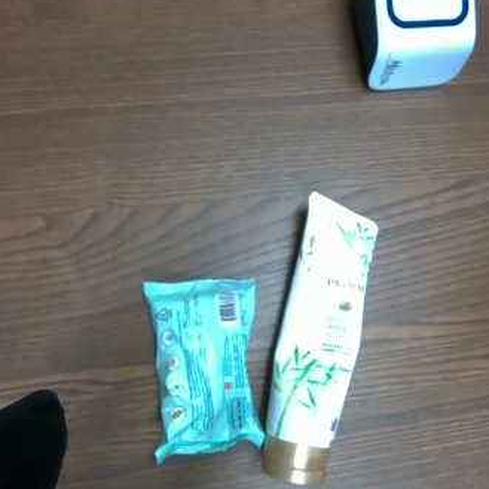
lateral correction for the packet at pixel [204, 308]:
left
forward gap from fingertips along the gripper's axis to the tube at pixel [318, 336]:
22.5 cm
gripper lateral delta to the tube at pixel [318, 336]:
right: 0.6 cm
the packet at pixel [204, 308] approach-axis distance ahead of gripper:
23.9 cm
